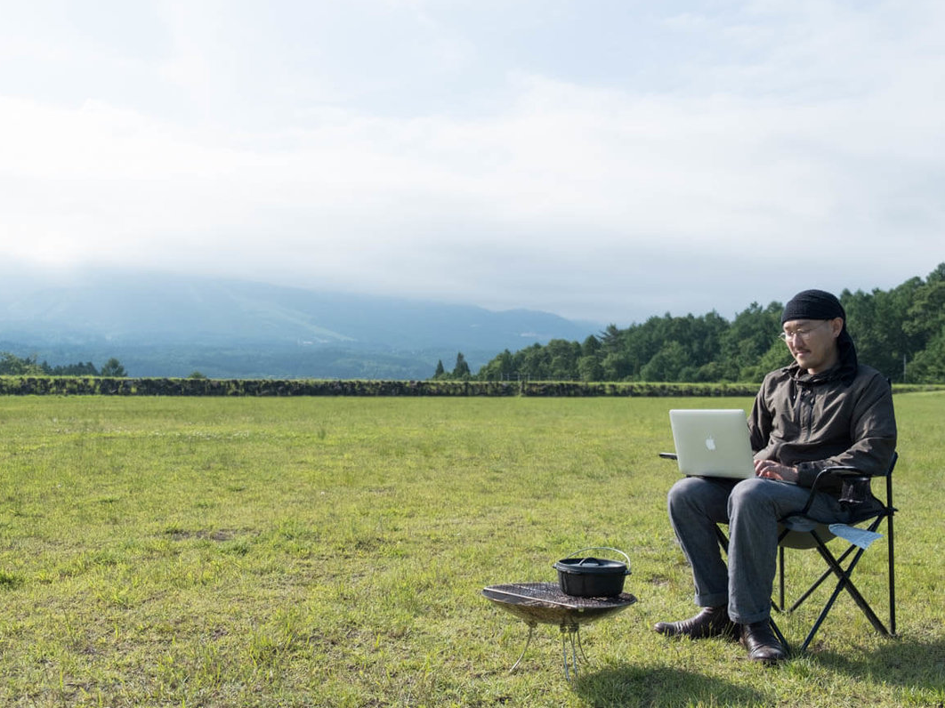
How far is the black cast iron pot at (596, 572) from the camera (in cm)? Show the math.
Endpoints: (553, 567), (630, 567)
Actual size ≈ 39.3 cm
Apparent size = 630 − 553 = 77 px
Focal length ≈ 840 px
Depth = focal length × actual size ÷ apparent size = 840 × 39.3 ÷ 77 = 428.7 cm
